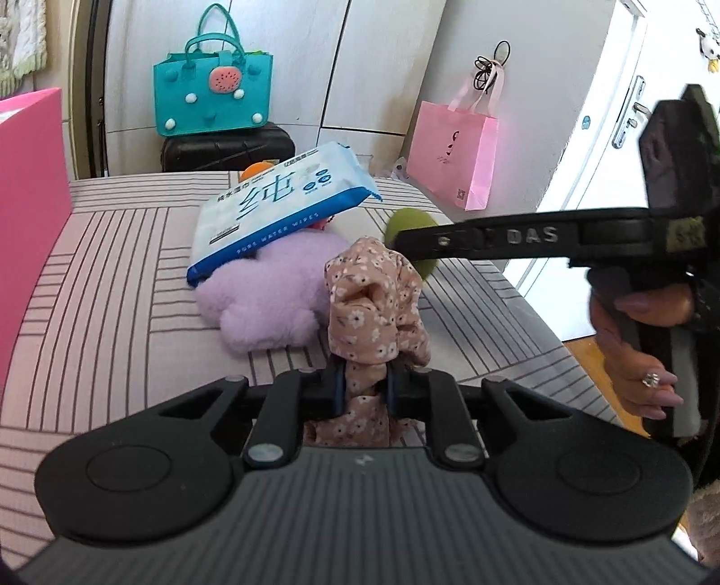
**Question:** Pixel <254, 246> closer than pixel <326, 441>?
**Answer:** no

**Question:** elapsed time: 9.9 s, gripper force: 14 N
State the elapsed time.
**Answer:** The elapsed time is 9.9 s.

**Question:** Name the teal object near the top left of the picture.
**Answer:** It is a teal handbag with handles.

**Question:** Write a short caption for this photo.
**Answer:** Gripper holding fabric over a striped table

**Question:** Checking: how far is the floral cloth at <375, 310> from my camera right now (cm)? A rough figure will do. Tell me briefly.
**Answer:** The camera is 11 centimetres from the floral cloth at <375, 310>.

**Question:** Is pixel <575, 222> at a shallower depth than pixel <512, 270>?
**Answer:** yes

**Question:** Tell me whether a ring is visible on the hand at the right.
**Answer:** Yes, there is a ring on one of the fingers.

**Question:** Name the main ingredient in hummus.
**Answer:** Chickpeas

